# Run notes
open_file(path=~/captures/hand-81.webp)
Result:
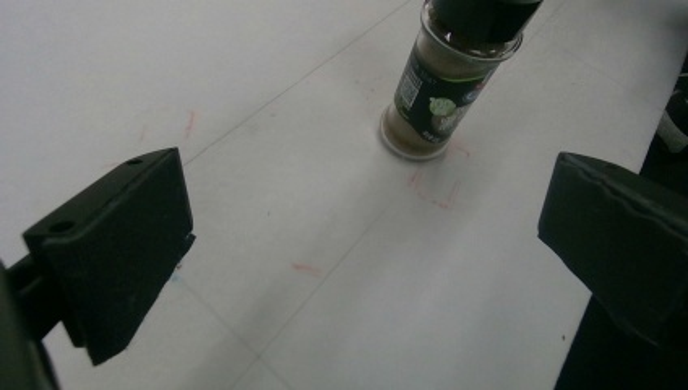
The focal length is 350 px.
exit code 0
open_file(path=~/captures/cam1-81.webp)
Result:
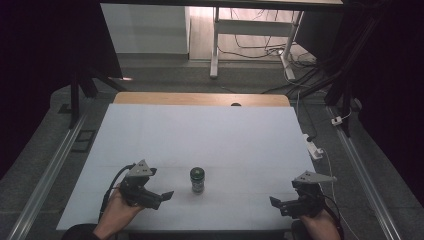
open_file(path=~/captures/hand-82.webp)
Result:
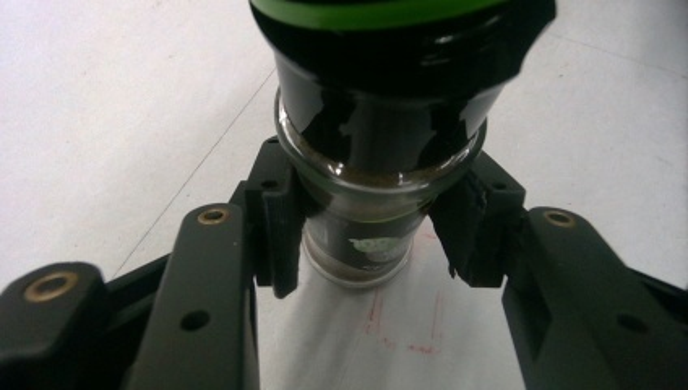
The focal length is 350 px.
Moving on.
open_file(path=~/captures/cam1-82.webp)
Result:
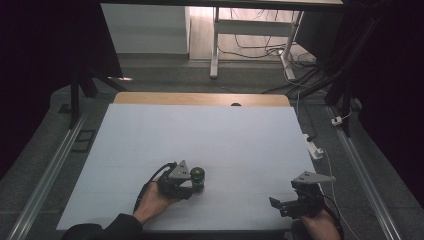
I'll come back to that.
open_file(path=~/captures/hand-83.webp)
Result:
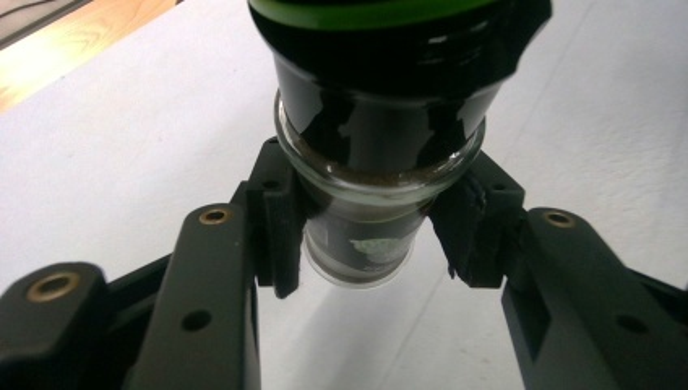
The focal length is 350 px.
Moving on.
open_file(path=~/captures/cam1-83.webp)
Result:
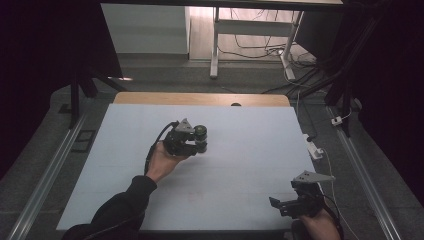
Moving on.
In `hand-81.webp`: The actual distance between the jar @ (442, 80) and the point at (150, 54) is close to 17.3 centimeters.
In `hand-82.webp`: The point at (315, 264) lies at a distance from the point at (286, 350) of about 3.1 centimeters.
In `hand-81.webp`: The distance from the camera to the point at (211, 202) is 17.2 centimeters.
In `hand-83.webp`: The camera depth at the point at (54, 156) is 22.1 centimeters.
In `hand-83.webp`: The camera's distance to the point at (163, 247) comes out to 19.4 centimeters.
